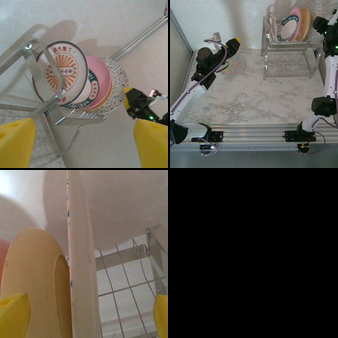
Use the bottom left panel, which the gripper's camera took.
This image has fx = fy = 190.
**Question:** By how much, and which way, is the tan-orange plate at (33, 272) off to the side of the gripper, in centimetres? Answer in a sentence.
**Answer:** The horizontal offset in the image from the tool tip to the tan-orange plate at (33, 272) is 4.7cm to the left.

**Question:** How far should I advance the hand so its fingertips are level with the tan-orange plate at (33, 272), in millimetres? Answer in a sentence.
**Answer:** The forward distance from the fingertips along the approach axis to the tan-orange plate at (33, 272) is 55mm.

